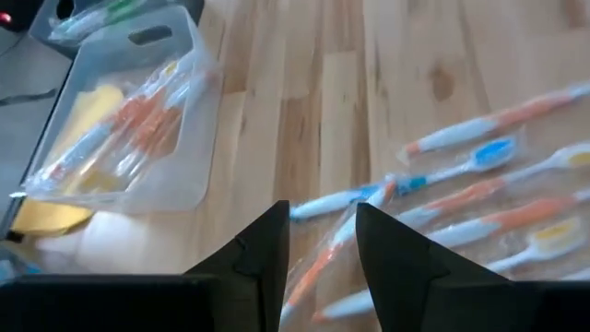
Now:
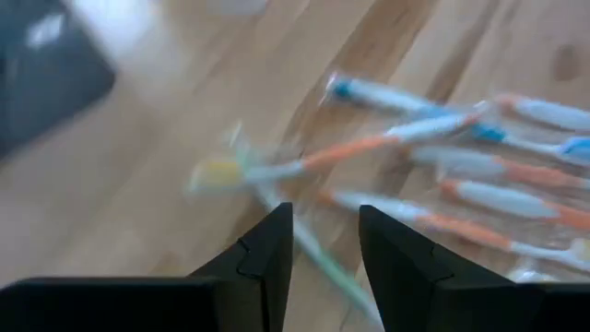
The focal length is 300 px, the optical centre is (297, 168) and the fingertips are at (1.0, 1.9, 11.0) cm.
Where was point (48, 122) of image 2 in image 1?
out of view
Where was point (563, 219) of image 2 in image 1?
[506, 225]
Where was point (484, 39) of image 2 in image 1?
[369, 106]
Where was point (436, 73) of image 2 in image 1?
[350, 158]
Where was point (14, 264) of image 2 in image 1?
out of view
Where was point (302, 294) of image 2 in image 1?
out of view
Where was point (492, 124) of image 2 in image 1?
[408, 178]
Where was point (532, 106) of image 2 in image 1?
[435, 138]
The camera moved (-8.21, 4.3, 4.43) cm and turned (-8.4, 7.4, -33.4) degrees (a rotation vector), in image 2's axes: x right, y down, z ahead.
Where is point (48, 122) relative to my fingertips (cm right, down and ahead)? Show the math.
In image 1: out of view, so can't triangulate
Depth ≈ 19.1 cm
Right of the camera ≈ -16.1 cm
Down from the camera ≈ -3.0 cm
From the fingertips = (right, down, depth) - fingertips = (-16.1, -3.0, 19.1) - (1.0, 1.9, 11.0) = (-17.1, -4.9, 8.1) cm
Between the fingers? no
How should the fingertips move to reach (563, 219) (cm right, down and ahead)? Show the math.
In image 1: (506, 225)
Lens distortion: small
Corrected for the turn = (506, 225) rotated by (8.4, -7.4, 33.4) degrees = (402, 264)
Parallax in x = 402 - 563 = -161 px
Pixels from centre = 402 - 297 = 105 px
Depth = (focal length * move right - pixels from centre * move ahead) / parallax = (300 * (-8.21) - 105 * 4.43) / (-161) = (-2463 - 465.15) / (-161) = -2928.15 / (-161) = 18.2 cm
Right of the camera ≈ 16.4 cm
Down from the camera ≈ 3.1 cm
From the fingertips = (right, down, depth) - fingertips = (16.4, 3.1, 18.2) - (1.0, 1.9, 11.0) = (15.4, 1.2, 7.2) cm
Between the fingers? no
